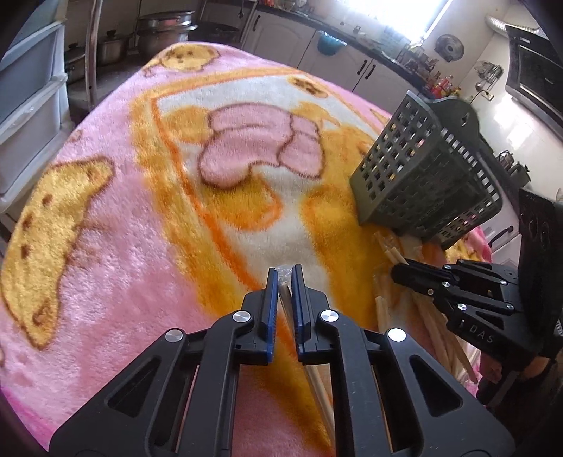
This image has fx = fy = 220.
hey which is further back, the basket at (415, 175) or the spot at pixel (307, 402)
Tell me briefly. The basket at (415, 175) is more distant.
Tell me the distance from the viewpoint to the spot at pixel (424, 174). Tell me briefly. It's about 14.9 centimeters away.
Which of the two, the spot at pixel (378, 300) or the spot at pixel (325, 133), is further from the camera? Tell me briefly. The farther one is the spot at pixel (325, 133).
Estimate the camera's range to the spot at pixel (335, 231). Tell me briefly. It's roughly 18.4 centimeters from the lens.
